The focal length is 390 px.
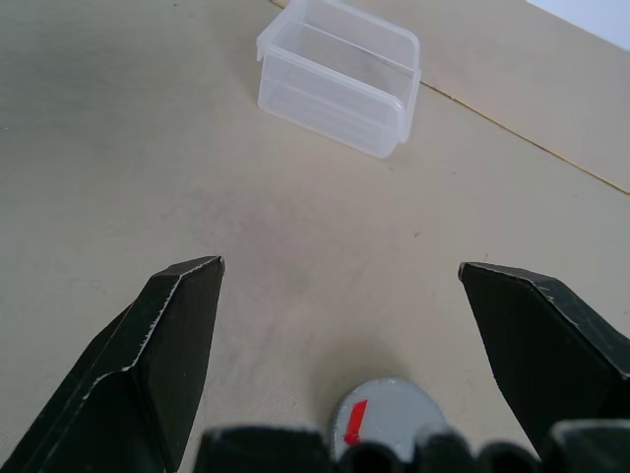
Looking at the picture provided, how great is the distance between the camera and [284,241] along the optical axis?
8.22 inches

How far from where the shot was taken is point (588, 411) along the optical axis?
6.1 centimetres

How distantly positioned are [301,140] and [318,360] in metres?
0.140

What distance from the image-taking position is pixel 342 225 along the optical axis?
227 mm

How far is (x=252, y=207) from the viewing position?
0.214 meters

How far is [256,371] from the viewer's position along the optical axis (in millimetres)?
169

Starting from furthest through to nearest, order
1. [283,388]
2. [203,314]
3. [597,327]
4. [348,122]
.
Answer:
[348,122] > [283,388] > [203,314] > [597,327]

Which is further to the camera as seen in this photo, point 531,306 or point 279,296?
point 279,296

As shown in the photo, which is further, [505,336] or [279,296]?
[279,296]

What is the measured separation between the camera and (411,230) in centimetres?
24.0

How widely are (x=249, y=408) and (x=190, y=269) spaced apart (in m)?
0.102

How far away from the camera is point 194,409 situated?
0.080 m

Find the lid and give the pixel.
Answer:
(386, 423)

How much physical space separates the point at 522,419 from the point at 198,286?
71 mm

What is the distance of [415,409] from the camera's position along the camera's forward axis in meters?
0.167

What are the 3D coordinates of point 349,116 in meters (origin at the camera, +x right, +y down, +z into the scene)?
(0.024, -0.072, 0.241)

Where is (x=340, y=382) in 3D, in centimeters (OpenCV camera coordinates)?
(1.3, 6.8, 17.6)

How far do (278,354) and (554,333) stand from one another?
0.423 feet
